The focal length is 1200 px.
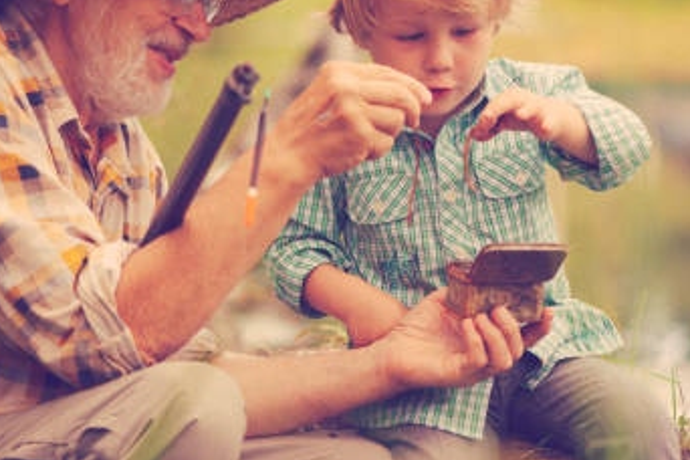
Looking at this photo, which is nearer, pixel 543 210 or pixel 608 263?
pixel 543 210

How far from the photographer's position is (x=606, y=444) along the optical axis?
2.31m

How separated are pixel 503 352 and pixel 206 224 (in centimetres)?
61

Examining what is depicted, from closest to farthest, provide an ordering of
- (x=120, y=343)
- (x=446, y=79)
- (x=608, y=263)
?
(x=120, y=343) < (x=446, y=79) < (x=608, y=263)

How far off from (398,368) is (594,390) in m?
0.41

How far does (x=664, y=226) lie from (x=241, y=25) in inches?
193

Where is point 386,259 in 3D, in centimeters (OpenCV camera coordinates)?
(9, 6, 259)

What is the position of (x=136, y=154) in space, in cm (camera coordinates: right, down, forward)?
(-46, -17, 269)

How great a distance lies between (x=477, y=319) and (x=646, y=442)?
0.42 metres

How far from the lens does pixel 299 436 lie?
7.85ft

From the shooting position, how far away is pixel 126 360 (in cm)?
208

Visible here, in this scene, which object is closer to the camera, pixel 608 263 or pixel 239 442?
pixel 239 442

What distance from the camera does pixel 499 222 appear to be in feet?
8.48

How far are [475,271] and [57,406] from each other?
775 mm

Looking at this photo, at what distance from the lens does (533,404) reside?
8.26 ft

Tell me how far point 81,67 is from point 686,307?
5.00m

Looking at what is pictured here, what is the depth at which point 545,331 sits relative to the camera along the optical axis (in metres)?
2.36

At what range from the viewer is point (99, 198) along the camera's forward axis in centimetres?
246

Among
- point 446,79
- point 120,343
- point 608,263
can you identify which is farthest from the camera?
point 608,263

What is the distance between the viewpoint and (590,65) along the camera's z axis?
14.2 m

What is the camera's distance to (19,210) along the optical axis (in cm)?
207

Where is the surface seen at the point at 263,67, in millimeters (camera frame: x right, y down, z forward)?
(-751, -1497, 11104)

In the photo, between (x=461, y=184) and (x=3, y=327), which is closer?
(x=3, y=327)
